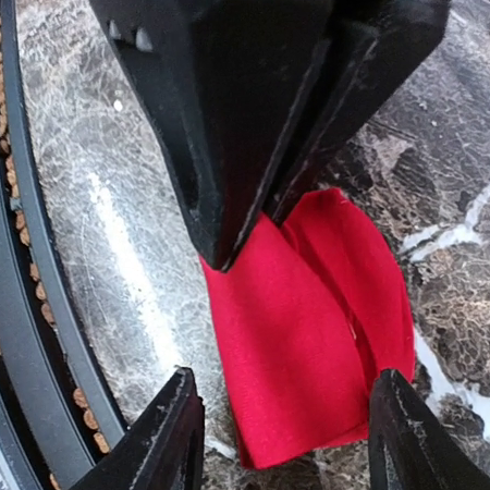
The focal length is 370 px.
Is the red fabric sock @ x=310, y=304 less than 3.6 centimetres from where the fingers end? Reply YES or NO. YES.
